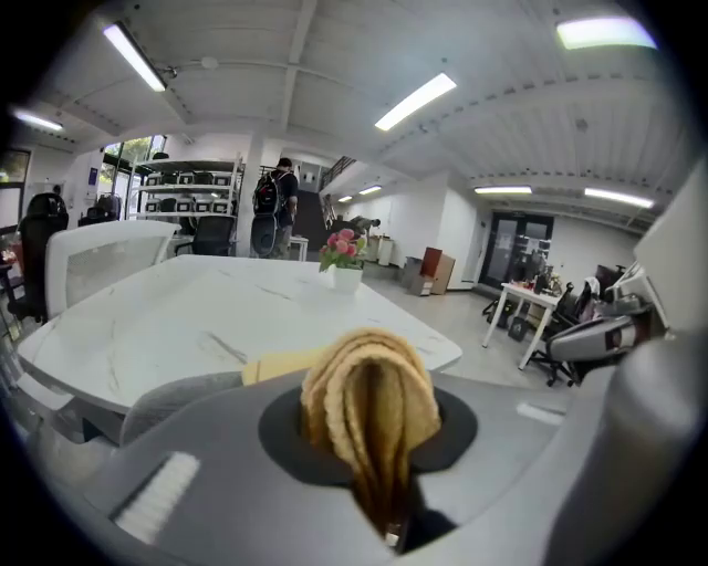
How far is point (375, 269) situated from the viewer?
4092mm

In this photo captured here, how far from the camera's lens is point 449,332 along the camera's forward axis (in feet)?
6.39

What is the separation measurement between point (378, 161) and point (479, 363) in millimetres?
3909

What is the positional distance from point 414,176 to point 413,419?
4640mm

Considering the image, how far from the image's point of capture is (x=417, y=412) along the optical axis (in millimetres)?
65

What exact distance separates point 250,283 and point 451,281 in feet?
15.17

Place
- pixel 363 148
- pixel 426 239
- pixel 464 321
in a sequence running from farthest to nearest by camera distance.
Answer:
pixel 426 239
pixel 363 148
pixel 464 321

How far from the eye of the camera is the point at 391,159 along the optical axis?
3242 millimetres

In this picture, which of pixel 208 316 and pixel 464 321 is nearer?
pixel 208 316

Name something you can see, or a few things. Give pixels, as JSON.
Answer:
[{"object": "backpack", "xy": [270, 217]}]

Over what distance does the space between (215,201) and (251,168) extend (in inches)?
35.50

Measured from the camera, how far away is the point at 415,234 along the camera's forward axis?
12.897 ft

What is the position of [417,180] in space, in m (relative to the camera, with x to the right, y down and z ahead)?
(1.541, -2.536, 3.725)

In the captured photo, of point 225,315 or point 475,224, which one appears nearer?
point 225,315

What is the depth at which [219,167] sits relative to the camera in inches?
74.69

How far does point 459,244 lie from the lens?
3799 millimetres

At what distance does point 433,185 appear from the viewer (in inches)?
132.89

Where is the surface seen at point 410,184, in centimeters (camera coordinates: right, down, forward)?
(142.6, -254.7, 392.5)
